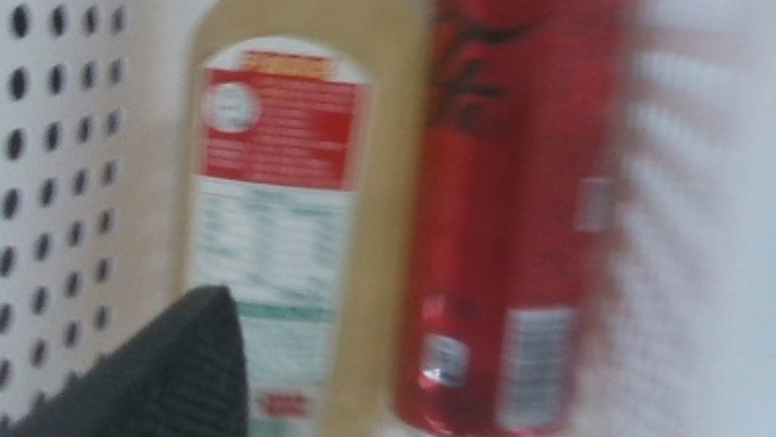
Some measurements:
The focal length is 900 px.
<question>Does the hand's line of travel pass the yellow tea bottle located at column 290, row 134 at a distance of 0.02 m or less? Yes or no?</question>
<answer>No.</answer>
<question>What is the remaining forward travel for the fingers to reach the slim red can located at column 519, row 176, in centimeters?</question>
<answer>Around 12.1 cm forward.</answer>
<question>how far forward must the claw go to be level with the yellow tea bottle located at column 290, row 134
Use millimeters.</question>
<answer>Roughly 103 mm ahead of the tips.</answer>
